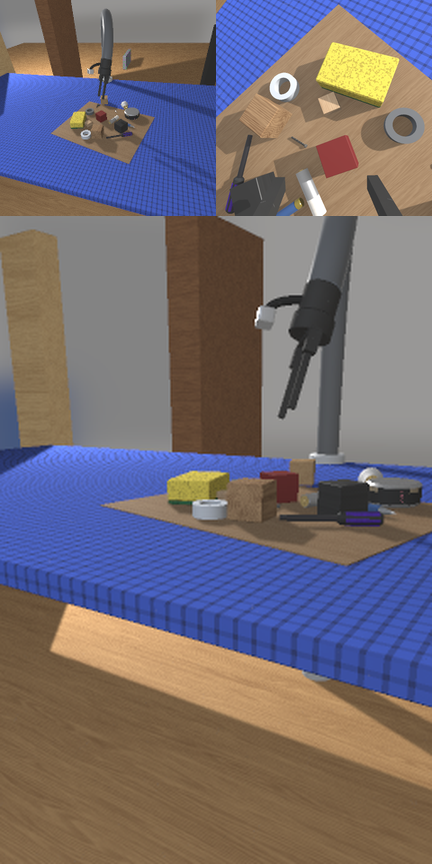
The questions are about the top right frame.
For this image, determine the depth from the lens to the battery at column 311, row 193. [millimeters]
~240mm
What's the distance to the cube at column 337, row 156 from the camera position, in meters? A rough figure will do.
~0.22m
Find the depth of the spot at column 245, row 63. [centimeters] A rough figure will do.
~35cm
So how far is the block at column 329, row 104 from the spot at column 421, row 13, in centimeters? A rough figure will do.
~23cm
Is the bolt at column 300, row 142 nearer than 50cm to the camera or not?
yes
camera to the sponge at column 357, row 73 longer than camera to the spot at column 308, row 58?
no
